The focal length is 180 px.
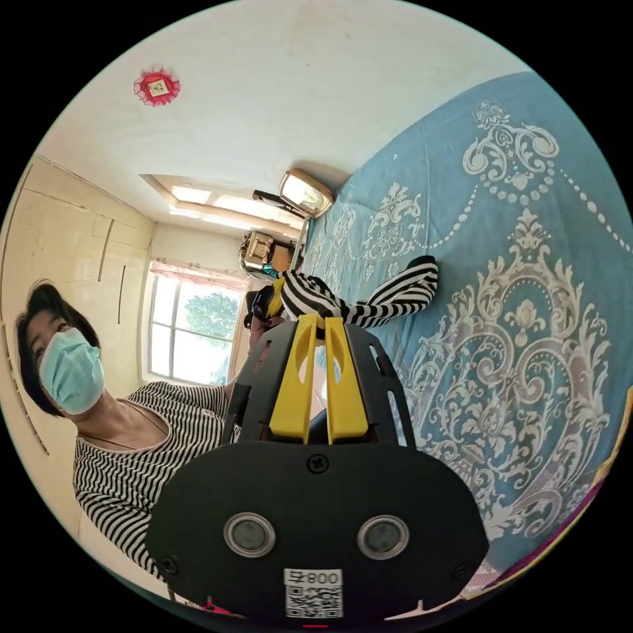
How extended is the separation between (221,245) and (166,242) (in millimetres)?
1449

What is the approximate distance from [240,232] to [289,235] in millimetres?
1347

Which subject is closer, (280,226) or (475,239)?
(475,239)

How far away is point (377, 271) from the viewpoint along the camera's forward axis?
2.137ft

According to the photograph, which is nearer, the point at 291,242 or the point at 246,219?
the point at 246,219

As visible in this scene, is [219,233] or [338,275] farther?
[219,233]

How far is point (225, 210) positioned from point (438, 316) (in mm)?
3339

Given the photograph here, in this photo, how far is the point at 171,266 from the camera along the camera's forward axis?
3.409 meters

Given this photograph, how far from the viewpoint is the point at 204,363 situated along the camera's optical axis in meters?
4.525

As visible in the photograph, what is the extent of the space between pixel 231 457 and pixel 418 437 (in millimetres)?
443

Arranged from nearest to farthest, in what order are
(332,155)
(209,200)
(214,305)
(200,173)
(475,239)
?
(475,239)
(332,155)
(200,173)
(209,200)
(214,305)

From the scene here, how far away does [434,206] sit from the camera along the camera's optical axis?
41.4 centimetres

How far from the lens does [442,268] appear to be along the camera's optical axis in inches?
15.02

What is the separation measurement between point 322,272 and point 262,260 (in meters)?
2.343

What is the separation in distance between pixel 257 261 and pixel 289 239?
2.382 ft

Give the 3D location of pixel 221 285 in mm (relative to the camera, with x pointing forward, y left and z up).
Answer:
(3900, 2277, 799)

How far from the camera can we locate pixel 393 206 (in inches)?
23.75

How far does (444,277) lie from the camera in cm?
37.5

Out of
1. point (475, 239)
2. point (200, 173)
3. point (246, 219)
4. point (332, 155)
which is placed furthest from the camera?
point (246, 219)

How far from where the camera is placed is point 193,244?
3.468 m

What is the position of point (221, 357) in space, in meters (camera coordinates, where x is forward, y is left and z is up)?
(4.619, 2.681, -1.030)

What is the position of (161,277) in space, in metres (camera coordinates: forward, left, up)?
(3.554, 3.942, 1.075)

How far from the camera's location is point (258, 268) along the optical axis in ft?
11.339
